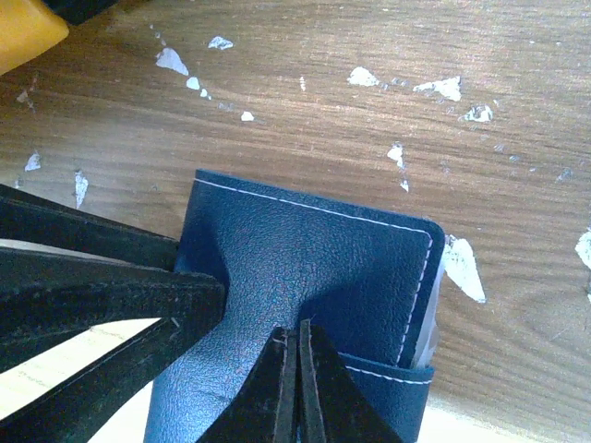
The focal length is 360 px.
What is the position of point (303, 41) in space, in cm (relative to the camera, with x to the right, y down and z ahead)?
(0.2, -5.8, 11.4)

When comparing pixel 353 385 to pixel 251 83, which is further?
pixel 251 83

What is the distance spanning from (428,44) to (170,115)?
8.7 cm

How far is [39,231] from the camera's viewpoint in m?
0.093

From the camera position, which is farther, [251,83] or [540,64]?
[251,83]

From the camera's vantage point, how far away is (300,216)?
0.325 ft

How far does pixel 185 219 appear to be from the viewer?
115 millimetres

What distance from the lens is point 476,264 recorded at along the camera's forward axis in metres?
0.105

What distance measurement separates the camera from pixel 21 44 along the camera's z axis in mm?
103

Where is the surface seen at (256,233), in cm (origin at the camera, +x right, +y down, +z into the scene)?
(-1.2, 0.3, 10.3)

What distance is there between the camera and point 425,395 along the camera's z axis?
97 millimetres

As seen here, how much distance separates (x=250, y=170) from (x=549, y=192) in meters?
0.089

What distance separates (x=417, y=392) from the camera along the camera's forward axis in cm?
9.5

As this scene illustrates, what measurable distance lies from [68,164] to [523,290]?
0.162 m

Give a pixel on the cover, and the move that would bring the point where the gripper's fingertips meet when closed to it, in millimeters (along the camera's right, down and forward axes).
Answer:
[314,249], offset (4, -26, 2)

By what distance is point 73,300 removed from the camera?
6.6 centimetres

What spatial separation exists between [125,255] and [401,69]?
101 mm

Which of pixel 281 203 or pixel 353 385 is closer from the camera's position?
pixel 353 385
